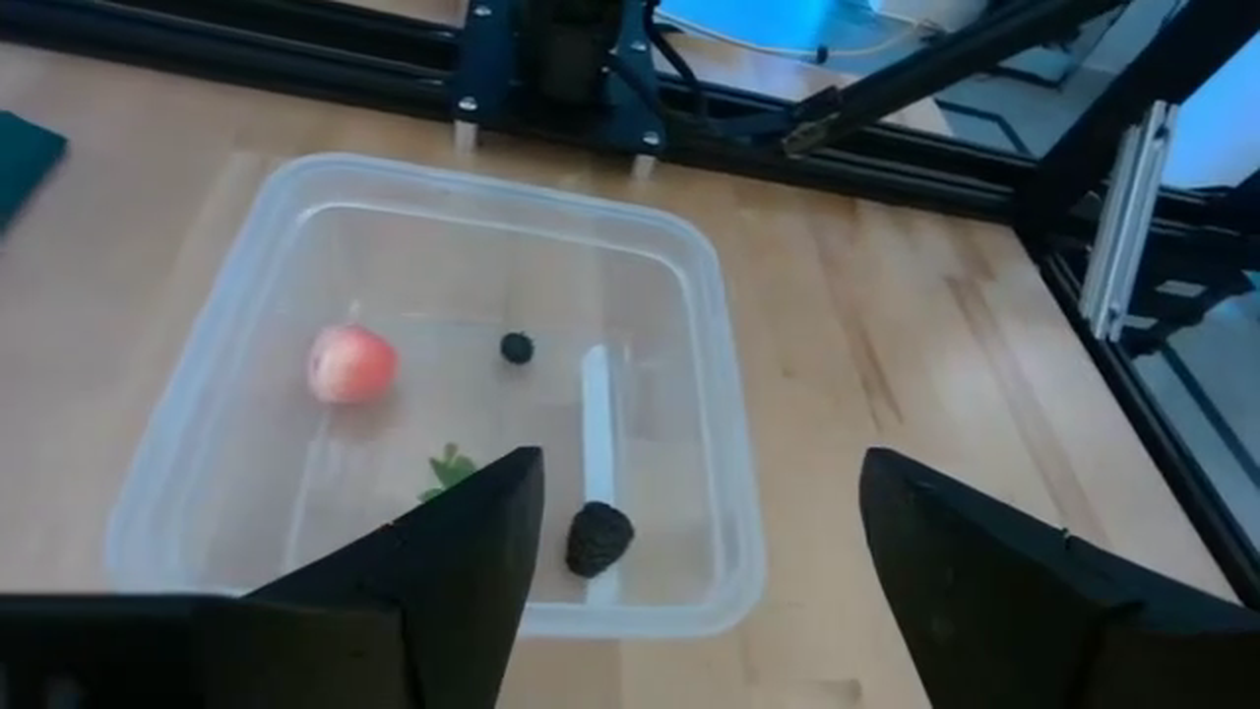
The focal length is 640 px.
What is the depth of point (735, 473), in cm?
20.3
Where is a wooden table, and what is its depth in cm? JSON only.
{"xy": [886, 375], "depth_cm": 34.6}
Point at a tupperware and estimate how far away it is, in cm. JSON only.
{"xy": [219, 444], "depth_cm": 17.7}
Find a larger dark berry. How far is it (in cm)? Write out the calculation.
Position in the image: (601, 536)
Edge pixels: (570, 524), (620, 557)
Apparent size = √((620 - 570)² + (557 - 524)²) = 60 px
True size ≈ 2.1 cm
Distance from the camera = focal length · true size / apparent size = 640 · 2.1 / 60 = 22.4 cm
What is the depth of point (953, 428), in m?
0.34
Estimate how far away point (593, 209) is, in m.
0.26
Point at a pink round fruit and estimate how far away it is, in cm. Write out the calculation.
Position in the image: (351, 365)
Edge pixels: (310, 364), (398, 364)
Apparent size = 398 - 310 = 88 px
True size ≈ 3.1 cm
Distance from the camera = focal length · true size / apparent size = 640 · 3.1 / 88 = 22.5 cm
